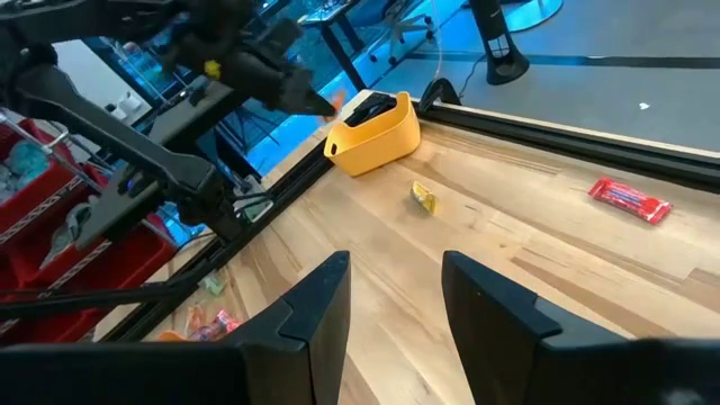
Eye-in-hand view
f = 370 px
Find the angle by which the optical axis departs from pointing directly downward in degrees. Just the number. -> 56
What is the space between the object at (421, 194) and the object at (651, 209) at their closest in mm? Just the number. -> 167
